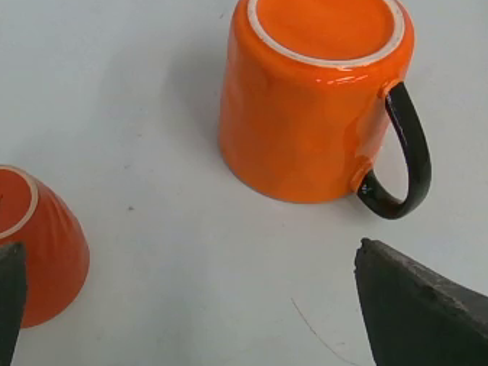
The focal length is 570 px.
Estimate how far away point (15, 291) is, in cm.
14.1
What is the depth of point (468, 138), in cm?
32.0
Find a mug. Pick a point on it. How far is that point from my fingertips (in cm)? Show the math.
Where the fingertips would meet: at (191, 258), depth ≈ 14.9 cm
Mug: at (313, 88), depth ≈ 23.2 cm
Ahead = object depth - fingertip depth = 23.2 - 14.9 = 8.3 cm
Right of the fingertips ≈ 4.9 cm
Down from the fingertips ≈ -6.0 cm
Total distance = √(ahead² + right² + down²) = √(8.3² + 4.9² + (-6.0)²) = 11.4 cm
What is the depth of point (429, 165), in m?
0.25
